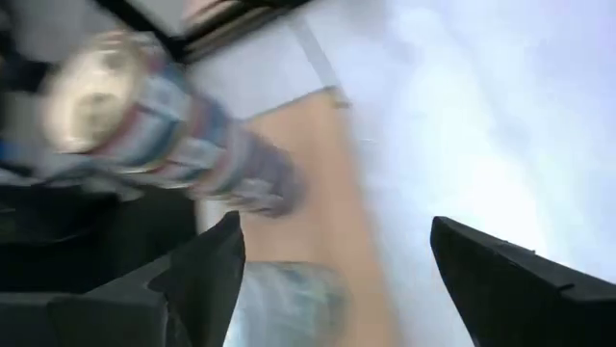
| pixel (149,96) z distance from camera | 18.4 cm |
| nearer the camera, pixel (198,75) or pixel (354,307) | Pixel (354,307) |
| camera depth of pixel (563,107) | 35.3 cm |
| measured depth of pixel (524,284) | 6.5 cm |
